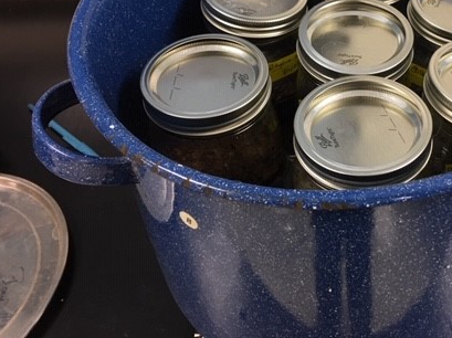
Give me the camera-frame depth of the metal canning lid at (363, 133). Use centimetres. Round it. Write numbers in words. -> Fifty-eight centimetres
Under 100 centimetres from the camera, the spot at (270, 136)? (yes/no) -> Yes
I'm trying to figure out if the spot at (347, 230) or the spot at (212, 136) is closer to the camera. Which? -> The spot at (347, 230)
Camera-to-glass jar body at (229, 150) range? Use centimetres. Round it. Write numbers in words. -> Fifty-nine centimetres
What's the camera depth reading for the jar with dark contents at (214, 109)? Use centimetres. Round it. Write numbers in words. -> Fifty-seven centimetres
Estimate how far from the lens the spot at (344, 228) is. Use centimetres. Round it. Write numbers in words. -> Forty-eight centimetres
